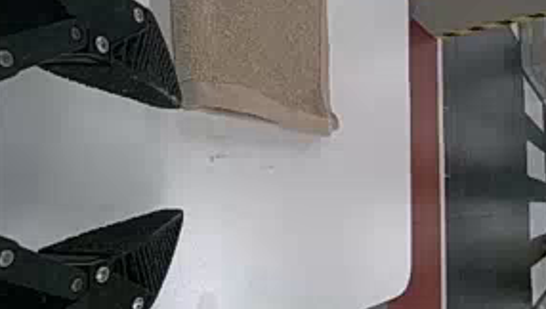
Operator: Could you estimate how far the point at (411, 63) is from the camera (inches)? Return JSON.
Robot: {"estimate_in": 100.7}
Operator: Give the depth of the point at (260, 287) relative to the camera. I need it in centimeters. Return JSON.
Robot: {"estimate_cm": 31.2}
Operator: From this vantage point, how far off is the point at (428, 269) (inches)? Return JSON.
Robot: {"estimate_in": 102.6}
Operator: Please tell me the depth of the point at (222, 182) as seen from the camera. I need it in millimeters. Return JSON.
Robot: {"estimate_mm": 293}
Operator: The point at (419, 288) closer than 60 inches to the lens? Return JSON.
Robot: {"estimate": false}
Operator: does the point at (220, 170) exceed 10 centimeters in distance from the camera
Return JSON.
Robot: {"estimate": true}
